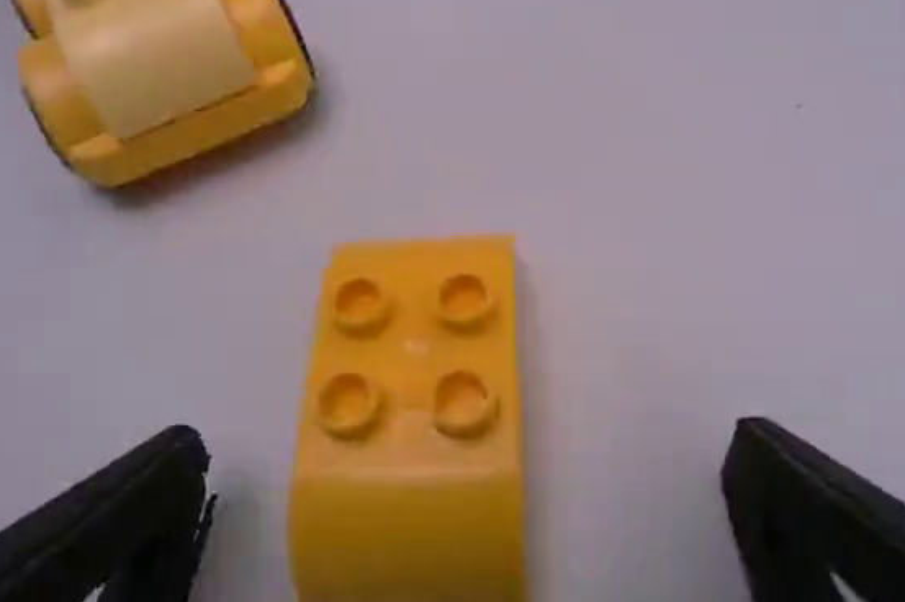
- L/R offset to the yellow-orange plastic block assembly at x=406, y=503 (centimetres; use signs: + is right): -0.8
- the yellow-orange plastic block assembly at x=406, y=503 depth (from camera) (centimetres): 8.3
